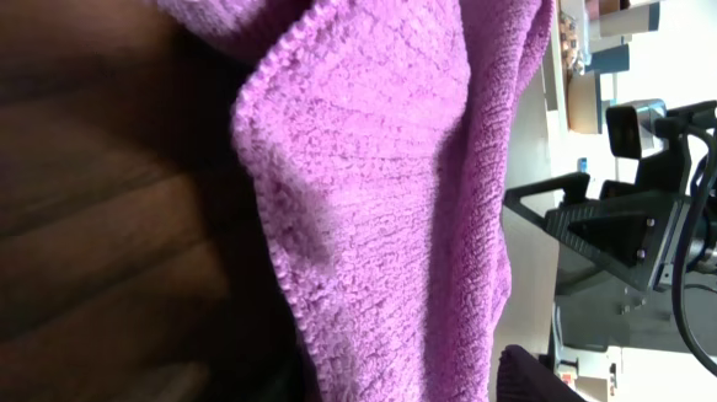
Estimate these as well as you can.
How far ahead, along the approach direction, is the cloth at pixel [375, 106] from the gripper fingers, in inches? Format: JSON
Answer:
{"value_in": 1.8}
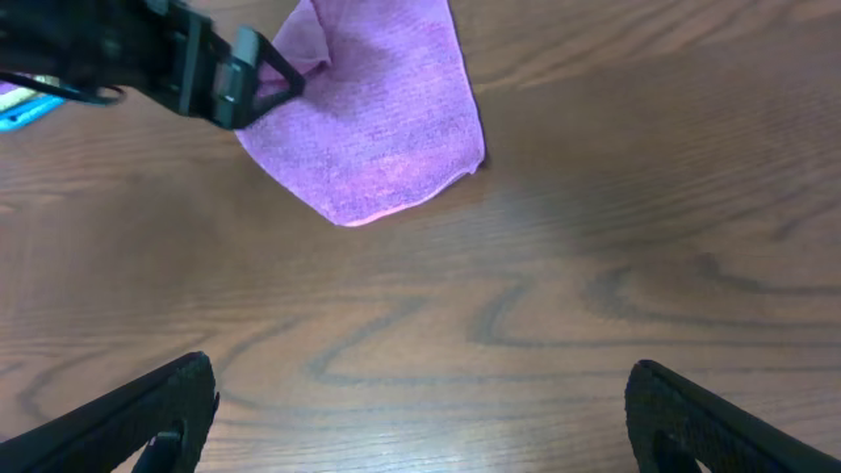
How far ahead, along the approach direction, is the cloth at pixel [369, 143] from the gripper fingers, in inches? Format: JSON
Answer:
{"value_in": 12.9}
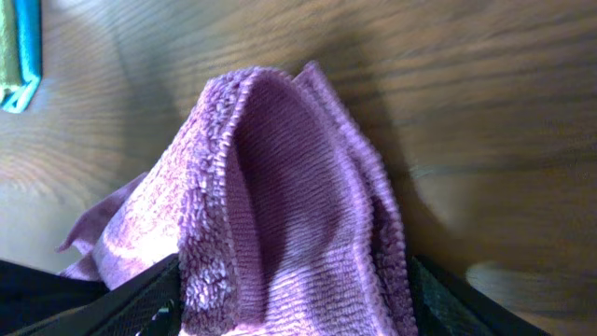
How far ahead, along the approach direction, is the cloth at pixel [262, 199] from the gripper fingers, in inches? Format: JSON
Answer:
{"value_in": 0.9}
